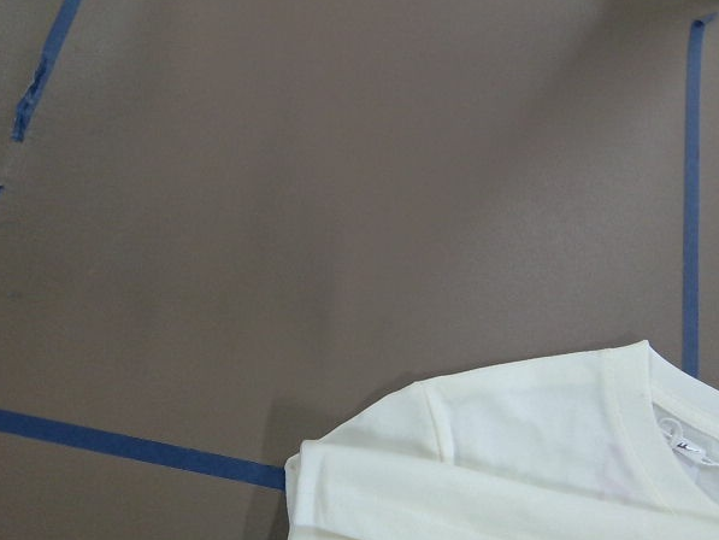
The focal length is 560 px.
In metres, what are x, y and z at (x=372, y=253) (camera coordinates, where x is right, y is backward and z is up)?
(0.007, -0.311, 0.009)

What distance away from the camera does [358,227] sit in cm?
31.5

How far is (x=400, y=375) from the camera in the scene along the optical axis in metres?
0.294

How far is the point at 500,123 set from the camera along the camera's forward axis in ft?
1.138

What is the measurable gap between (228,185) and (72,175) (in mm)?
84

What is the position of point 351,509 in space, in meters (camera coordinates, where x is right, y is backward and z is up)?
(-0.004, -0.267, -0.115)

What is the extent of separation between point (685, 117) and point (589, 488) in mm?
244

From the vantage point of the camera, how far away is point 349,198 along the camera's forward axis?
1.051 ft

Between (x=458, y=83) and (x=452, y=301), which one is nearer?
(x=452, y=301)

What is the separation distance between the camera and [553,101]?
35.6cm

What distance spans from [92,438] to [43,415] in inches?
1.02

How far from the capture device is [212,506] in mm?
265

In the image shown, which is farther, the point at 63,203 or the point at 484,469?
the point at 63,203

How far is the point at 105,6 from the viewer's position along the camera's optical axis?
0.339m

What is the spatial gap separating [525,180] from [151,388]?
0.240 meters

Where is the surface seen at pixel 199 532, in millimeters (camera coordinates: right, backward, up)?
(-75, -261, -123)

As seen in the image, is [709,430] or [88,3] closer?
[709,430]

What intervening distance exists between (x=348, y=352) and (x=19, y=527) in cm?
17.2

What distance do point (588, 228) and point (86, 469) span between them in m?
0.298

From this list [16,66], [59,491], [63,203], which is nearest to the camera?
[59,491]

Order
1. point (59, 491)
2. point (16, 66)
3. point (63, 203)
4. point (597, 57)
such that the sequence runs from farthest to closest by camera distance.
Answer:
point (597, 57) > point (16, 66) > point (63, 203) > point (59, 491)

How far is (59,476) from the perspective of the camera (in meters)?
0.261

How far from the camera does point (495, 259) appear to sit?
1.046ft
